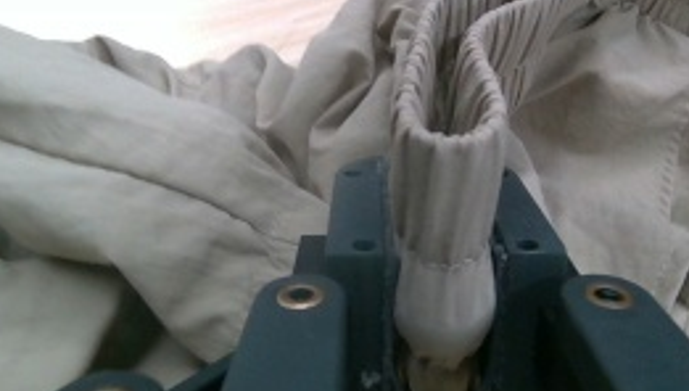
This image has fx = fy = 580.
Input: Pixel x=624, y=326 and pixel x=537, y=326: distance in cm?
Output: about 1.5 centimeters
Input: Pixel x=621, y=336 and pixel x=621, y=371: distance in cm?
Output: about 0.6 centimeters
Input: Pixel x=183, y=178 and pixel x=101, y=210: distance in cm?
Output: about 2.1 centimeters
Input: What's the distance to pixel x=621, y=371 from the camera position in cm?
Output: about 5.8 centimeters
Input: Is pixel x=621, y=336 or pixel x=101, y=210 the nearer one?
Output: pixel x=621, y=336
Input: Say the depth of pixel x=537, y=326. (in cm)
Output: about 7.8 centimeters
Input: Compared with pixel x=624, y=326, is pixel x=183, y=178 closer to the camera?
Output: no
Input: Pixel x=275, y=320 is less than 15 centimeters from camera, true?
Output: yes
